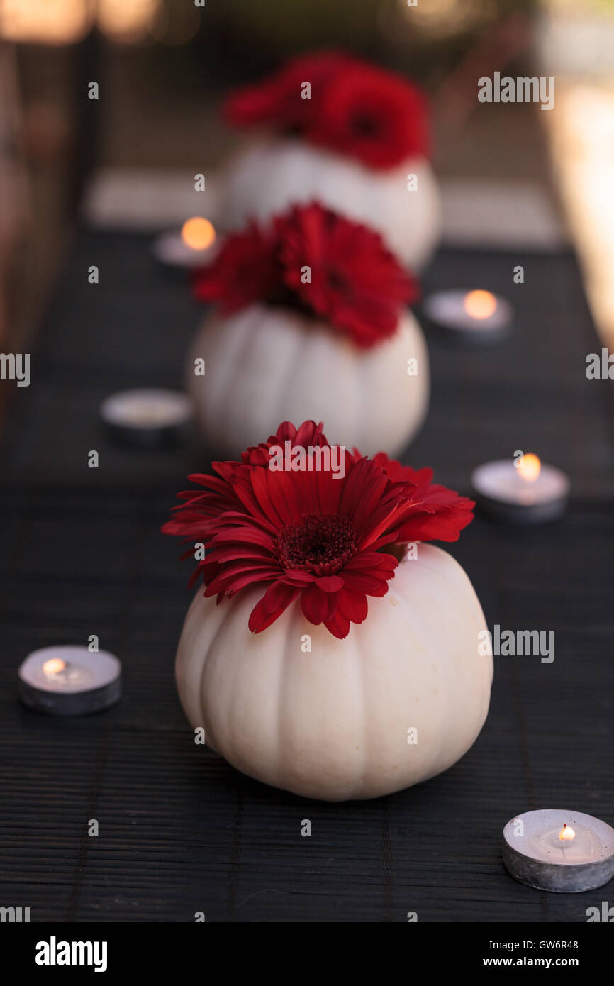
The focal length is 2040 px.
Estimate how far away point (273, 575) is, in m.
0.668
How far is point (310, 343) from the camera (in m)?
0.897
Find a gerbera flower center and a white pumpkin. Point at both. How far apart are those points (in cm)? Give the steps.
Gerbera flower center: pixel (316, 543), depth ≈ 68.3 cm
White pumpkin: pixel (344, 685), depth ≈ 66.7 cm
Difference across the image ≈ 4.7 cm
Depth difference = 68.3 - 66.7 = 1.6 cm
Straight-line distance = √(difference across the image² + depth difference²) = √(4.7² + 1.6²) = 5.0 cm
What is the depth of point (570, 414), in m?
1.041
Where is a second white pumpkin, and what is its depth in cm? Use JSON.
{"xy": [305, 379], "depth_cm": 89.3}
